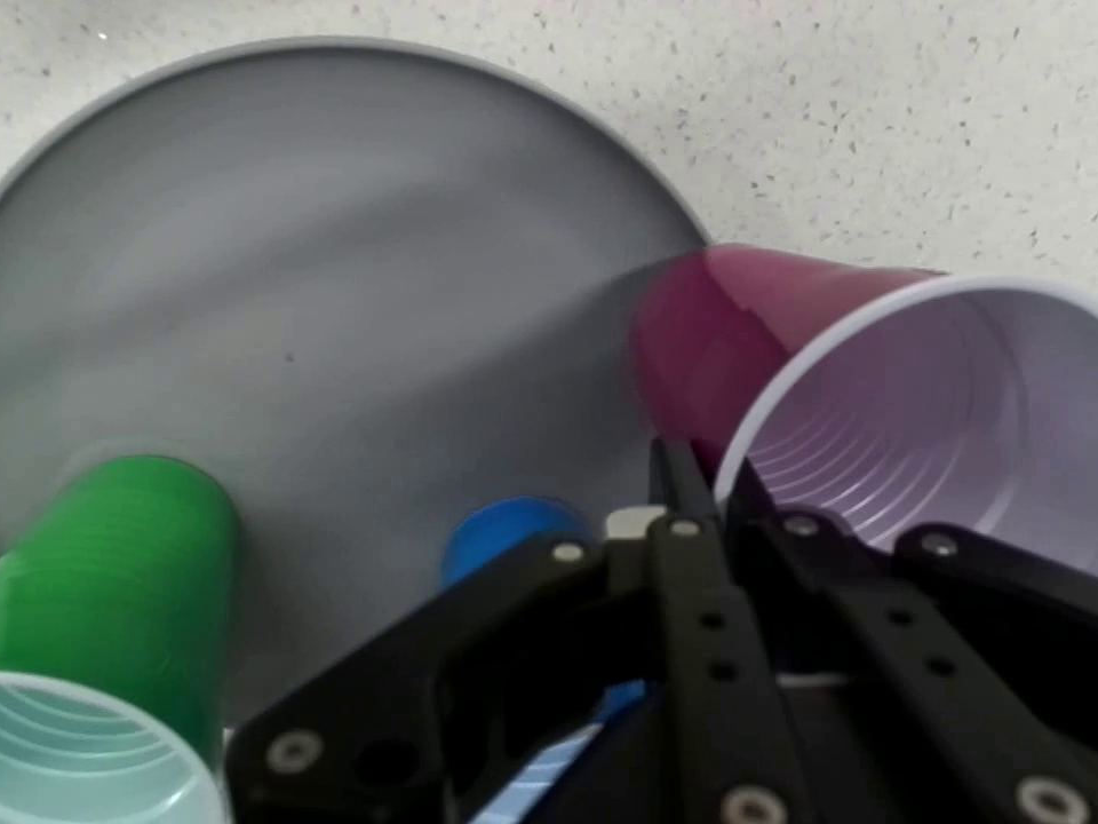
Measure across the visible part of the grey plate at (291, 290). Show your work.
True span ≈ 18.4 cm
Edges: (165, 71), (437, 566)
Span in the image = sqrt((437 - 165)^2 + (566 - 71)^2) = 565 px
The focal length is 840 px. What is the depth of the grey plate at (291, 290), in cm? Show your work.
Depth = focal length * true span / span in the image = 840 * 18.4 / 565 = 27.4 cm
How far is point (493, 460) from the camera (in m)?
0.298
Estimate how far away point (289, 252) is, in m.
0.254
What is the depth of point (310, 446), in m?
0.286
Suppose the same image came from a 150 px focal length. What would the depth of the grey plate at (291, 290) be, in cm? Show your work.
Depth = focal length * true span / span in the image = 150 * 18.4 / 565 = 4.9 cm
